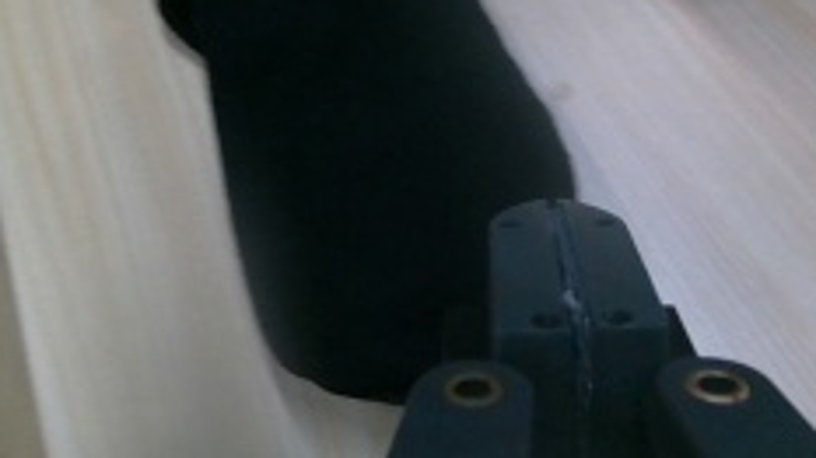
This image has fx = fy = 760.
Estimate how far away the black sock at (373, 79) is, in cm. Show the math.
True size ~ 8.0 cm
Opposite edges: (218, 128), (498, 41)
Apparent size = sqrt((498 - 218)**2 + (128 - 41)**2) = 293 px
Distance = focal length * true size / apparent size = 760 * 8.0 / 293 = 20.8 cm
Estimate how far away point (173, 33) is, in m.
0.23
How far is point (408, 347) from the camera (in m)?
0.17
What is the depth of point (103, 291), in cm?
19.0
